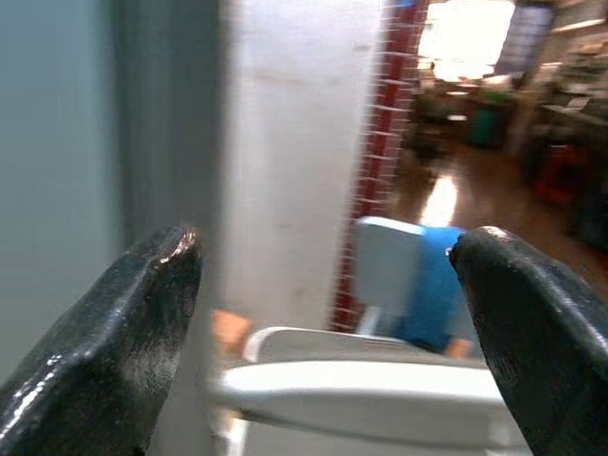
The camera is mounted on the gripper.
Distance of pixel (286, 118) from the lens?
About 85.1 cm
Distance of pixel (315, 283) from the lens?
About 99.0 cm
Distance of pixel (291, 124) from the lens?
About 85.3 cm
Distance of pixel (198, 268) from the lens?
About 9.4 cm
Distance of pixel (388, 89) from the lens?
About 78.4 cm
Distance of pixel (589, 375) from the lens?
About 5.8 cm
Say how far pixel (315, 283) is from pixel (317, 261).
About 6.6 cm
